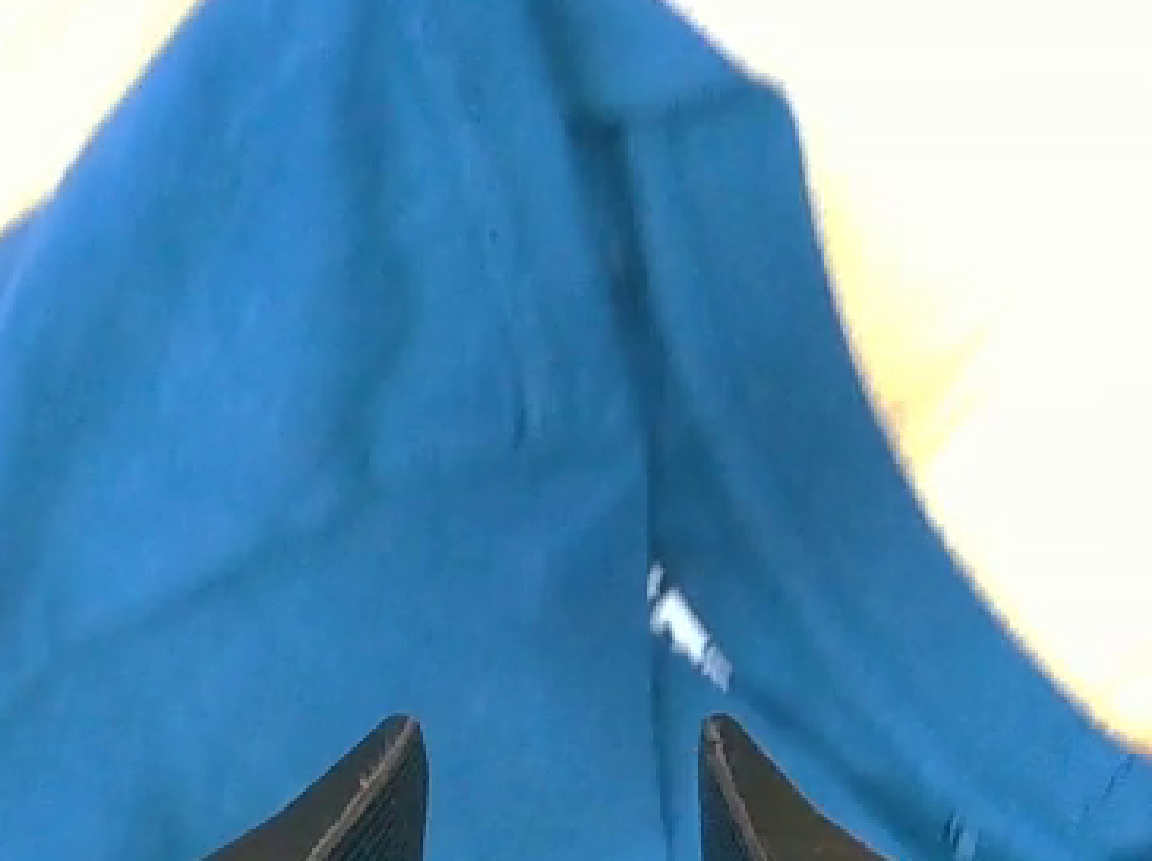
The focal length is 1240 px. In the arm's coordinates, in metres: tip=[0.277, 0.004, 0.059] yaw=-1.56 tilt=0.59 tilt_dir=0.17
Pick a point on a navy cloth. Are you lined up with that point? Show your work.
Navy cloth: pixel (402, 373)
Where the gripper would land: (592, 641)
Error right in the picture ≈ -0.024 m
Error up in the picture ≈ 0.041 m
Picture right, in the arm's axes = (cos(yaw), sin(yaw)) = (cos(-1.56), sin(-1.56)) = (0.011, -1.000)
Picture up, in the arm's axes = (-sin(yaw), cos(yaw)) = (1.000, 0.011)
Move = error right × picture right + error up × picture up = -0.024 × (0.011, -1.000) + 0.041 × (1.000, 0.011) = (0.041, 0.024) m
Target = tip + move = (0.277, 0.004) + (0.041, 0.024) = (0.318, 0.028) m
Length of the move = √(0.041² + 0.024²) = 0.048 m
Lined up (within 0.02 m)? 0.048 ≥ 0.02, so no
